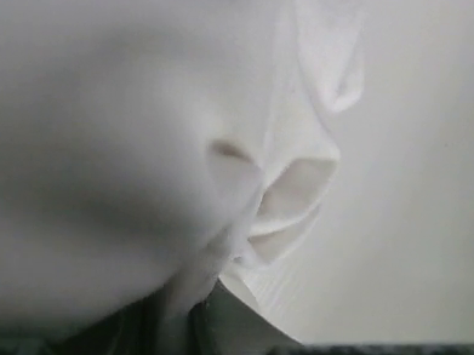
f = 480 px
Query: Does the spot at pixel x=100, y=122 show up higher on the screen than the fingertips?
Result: Yes
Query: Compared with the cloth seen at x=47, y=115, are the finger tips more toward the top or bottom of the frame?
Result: Bottom
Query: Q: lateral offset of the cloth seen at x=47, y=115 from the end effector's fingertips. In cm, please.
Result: Left: 3.1 cm
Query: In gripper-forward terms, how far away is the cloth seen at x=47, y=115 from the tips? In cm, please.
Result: 1.7 cm
